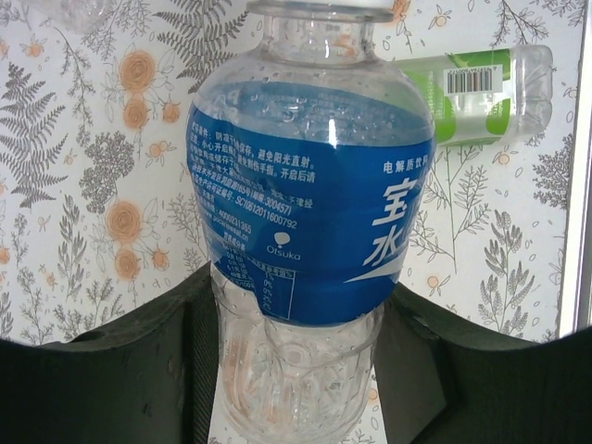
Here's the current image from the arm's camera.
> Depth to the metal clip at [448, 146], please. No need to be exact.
I can't spot any metal clip.
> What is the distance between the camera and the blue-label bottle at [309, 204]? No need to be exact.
Around 3 inches.
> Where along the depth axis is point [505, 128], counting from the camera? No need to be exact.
Around 9 inches.
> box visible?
No.
